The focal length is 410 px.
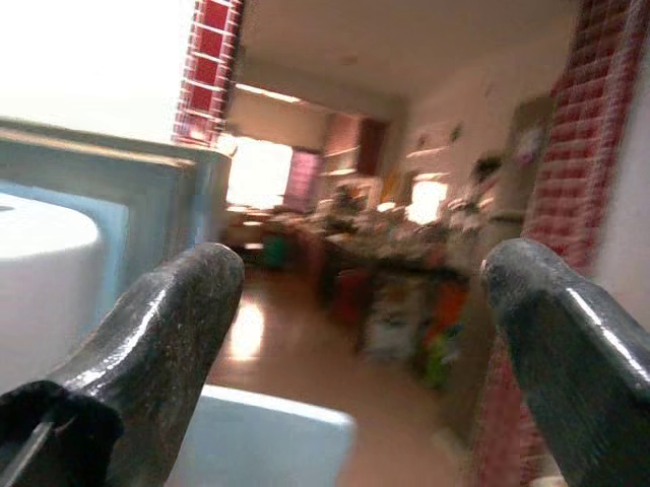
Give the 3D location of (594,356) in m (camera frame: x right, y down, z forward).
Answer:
(0.042, 0.018, 0.063)

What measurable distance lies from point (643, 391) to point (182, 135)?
0.841 metres

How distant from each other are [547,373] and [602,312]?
15 millimetres

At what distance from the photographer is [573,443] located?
69 millimetres

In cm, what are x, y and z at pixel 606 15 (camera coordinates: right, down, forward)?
(80.1, -63.0, 116.7)

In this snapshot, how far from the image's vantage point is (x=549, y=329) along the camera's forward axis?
0.073 metres

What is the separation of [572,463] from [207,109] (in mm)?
832

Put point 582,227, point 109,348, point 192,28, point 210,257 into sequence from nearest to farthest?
point 109,348
point 210,257
point 192,28
point 582,227

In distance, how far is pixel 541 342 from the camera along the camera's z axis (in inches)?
2.99

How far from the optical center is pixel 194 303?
0.243 feet

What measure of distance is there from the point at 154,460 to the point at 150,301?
0.082 feet

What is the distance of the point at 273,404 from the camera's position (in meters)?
0.639

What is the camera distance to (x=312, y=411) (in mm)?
645

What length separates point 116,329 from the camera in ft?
0.204

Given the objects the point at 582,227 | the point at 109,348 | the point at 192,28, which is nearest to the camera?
the point at 109,348

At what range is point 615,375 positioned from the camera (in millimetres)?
60

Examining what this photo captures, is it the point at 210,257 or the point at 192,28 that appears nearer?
the point at 210,257

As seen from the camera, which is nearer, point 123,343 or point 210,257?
point 123,343

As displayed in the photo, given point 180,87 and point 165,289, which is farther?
point 180,87

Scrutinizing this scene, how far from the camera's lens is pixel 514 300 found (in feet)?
0.282

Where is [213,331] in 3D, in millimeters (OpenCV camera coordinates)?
(-23, 19, 84)
